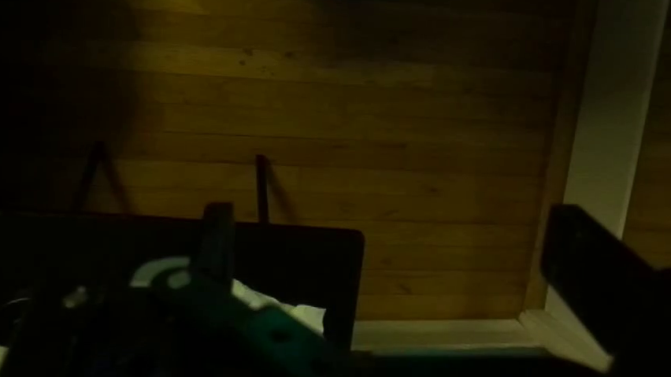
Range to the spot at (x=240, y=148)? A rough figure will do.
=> about 1.4 m
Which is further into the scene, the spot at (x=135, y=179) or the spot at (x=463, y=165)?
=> the spot at (x=463, y=165)
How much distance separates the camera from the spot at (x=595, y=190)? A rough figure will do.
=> about 1.6 m
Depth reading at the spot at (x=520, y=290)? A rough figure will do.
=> about 1.7 m
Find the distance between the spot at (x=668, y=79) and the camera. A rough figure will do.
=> about 1.6 m
